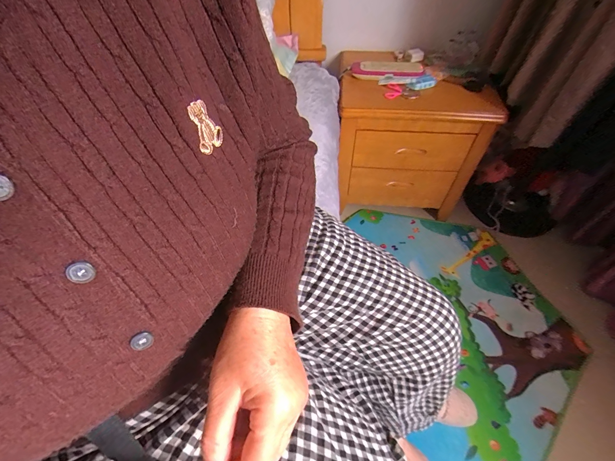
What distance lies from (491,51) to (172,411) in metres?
1.25

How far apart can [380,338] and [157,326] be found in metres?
0.31

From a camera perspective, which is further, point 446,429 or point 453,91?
point 453,91

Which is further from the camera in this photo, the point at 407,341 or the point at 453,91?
the point at 453,91

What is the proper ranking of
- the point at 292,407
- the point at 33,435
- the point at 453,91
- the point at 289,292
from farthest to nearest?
the point at 453,91
the point at 289,292
the point at 292,407
the point at 33,435

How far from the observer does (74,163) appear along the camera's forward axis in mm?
147

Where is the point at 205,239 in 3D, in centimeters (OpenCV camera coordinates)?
(-6.6, 0.6, 19.3)

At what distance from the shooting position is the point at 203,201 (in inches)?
7.42

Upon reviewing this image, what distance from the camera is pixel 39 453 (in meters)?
0.16

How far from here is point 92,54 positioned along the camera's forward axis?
14.3cm

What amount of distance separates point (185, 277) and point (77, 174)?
8.1cm

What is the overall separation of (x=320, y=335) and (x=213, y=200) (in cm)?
27.7

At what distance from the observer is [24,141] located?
0.13 m

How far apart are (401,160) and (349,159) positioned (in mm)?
180

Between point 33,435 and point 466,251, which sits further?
point 466,251

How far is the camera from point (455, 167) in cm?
103.9

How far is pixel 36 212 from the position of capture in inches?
5.40

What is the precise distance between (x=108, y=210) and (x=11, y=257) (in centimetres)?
4.4

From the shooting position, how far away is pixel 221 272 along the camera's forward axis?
215 millimetres

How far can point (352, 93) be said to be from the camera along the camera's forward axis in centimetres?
101.0

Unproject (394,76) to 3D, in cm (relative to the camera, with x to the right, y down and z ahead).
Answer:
(29.5, -52.4, 100.2)

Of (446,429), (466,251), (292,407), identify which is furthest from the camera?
(466,251)

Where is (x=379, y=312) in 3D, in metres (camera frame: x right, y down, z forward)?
(0.098, 0.112, 0.404)
